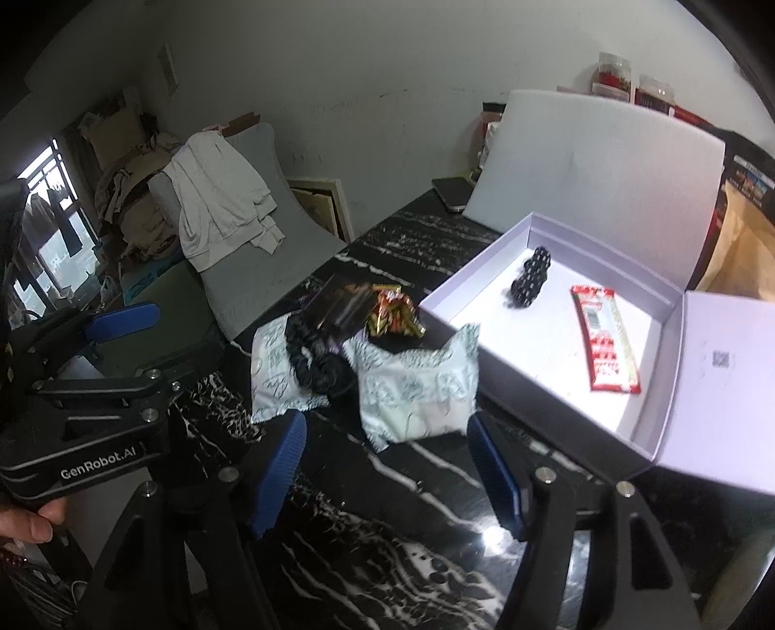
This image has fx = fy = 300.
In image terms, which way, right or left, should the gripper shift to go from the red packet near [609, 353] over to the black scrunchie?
left
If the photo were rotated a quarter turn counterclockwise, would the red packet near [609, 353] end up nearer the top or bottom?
top
